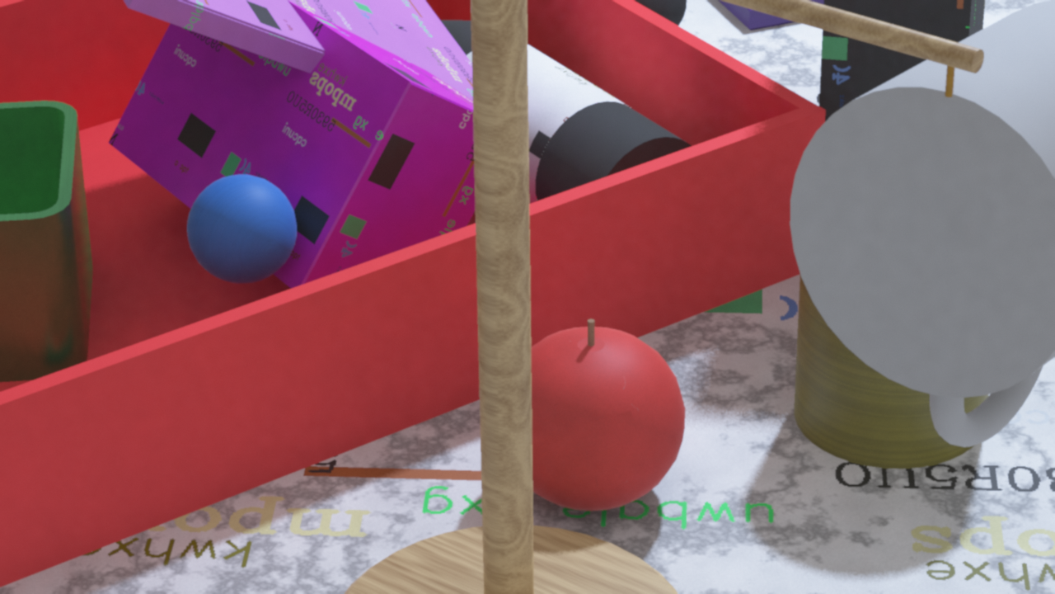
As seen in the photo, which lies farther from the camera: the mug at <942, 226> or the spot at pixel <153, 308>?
spot at pixel <153, 308>
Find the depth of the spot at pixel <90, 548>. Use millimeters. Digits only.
1062
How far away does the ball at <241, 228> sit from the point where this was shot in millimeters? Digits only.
1118
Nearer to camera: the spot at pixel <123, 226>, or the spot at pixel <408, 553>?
spot at pixel <408, 553>
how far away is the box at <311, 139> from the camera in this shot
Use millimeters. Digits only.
1159
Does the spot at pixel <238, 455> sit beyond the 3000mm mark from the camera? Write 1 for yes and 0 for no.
0
